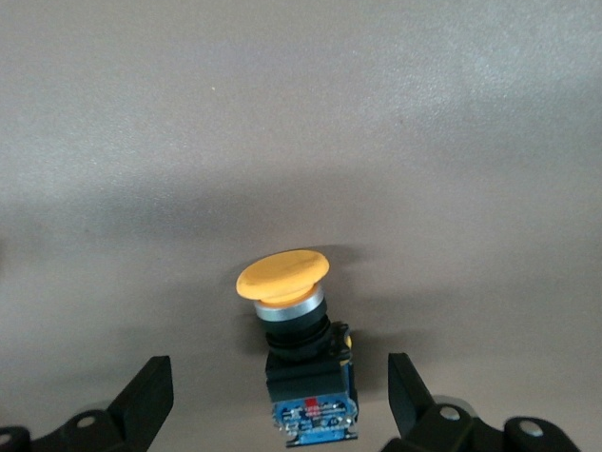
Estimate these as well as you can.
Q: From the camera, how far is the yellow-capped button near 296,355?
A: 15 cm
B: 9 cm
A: A
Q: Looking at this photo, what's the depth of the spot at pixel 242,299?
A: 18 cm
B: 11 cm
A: A
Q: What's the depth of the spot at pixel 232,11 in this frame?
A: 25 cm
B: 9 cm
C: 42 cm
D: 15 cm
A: D
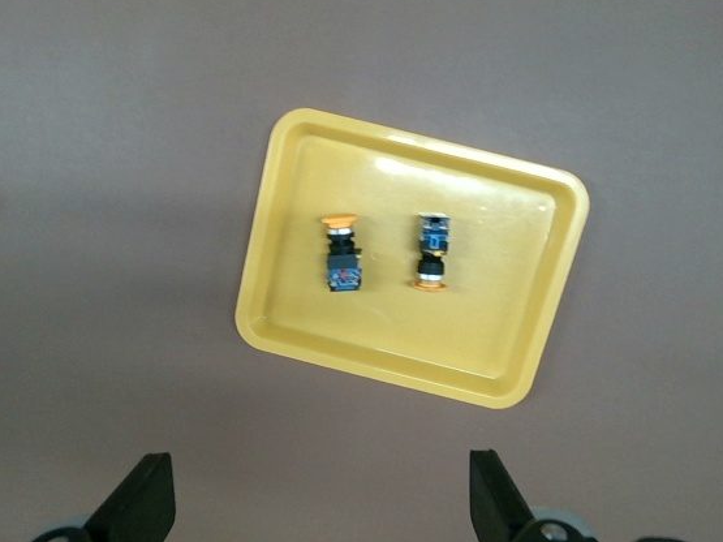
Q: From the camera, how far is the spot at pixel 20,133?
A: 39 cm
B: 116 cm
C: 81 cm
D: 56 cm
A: D
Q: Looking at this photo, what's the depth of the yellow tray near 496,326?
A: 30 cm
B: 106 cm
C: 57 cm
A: C
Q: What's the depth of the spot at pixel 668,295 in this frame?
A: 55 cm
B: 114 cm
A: A
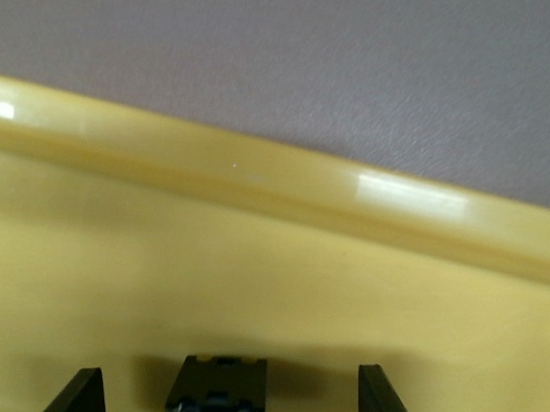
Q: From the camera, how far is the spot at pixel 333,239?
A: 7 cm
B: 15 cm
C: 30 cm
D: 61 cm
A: B
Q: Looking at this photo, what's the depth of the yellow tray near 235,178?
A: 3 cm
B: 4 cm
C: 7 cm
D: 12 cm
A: D
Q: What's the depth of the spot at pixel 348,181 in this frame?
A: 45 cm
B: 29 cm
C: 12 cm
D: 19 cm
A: C
